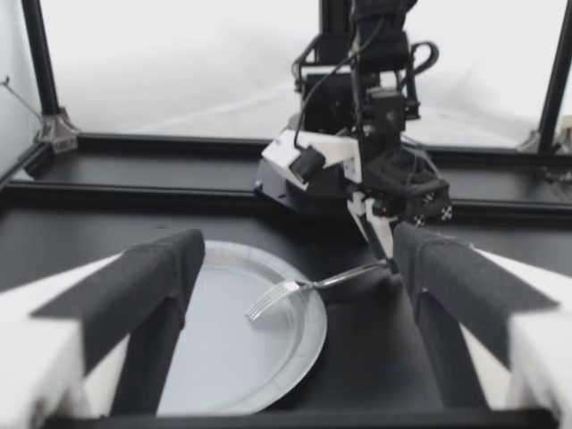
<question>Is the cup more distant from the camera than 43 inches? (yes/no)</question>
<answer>The camera can't see the cup from here.</answer>
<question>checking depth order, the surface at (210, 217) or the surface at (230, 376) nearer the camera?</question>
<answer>The surface at (230, 376)</answer>
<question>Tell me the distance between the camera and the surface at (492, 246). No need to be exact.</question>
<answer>Around 26 inches</answer>
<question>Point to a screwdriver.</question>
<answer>This photo doesn't show any screwdriver.</answer>
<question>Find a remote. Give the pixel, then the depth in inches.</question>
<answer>I can't spot any remote.</answer>
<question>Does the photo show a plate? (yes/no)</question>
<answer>Yes</answer>
